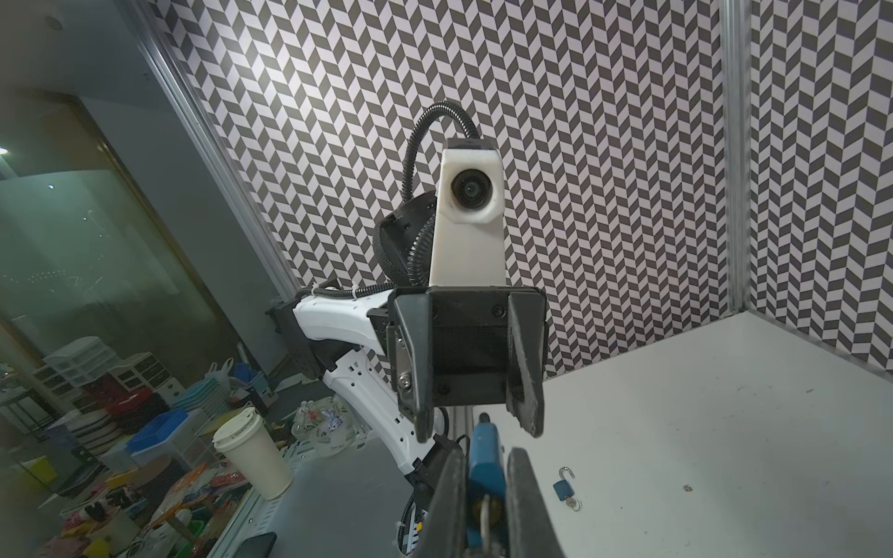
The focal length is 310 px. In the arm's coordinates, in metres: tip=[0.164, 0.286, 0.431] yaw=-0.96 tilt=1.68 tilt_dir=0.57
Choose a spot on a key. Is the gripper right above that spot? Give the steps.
Key: at (485, 516)
Where the gripper would land: below the picture
Error right in the picture: about 0.007 m
Error up in the picture: about -0.025 m (measured in the arm's xy plane; from this camera angle, the point appears above the landing spot)
Picture right, in the arm's axes = (cos(yaw), sin(yaw)) = (cos(-0.96), sin(-0.96)) = (0.574, -0.819)
Picture up, in the arm's axes = (-sin(yaw), cos(yaw)) = (0.819, 0.574)
Move = error right * picture right + error up * picture up = 0.007 * (0.574, -0.819) + (-0.025) * (0.819, 0.574) = (-0.016, -0.020) m
New position = tip + move = (0.164, 0.286) + (-0.016, -0.020) = (0.148, 0.266) m
Length of the move = sqrt((-0.016)^2 + (-0.020)^2) = 0.026 m
Lined up (within 0.02 m)? 0.026 >= 0.02, so no
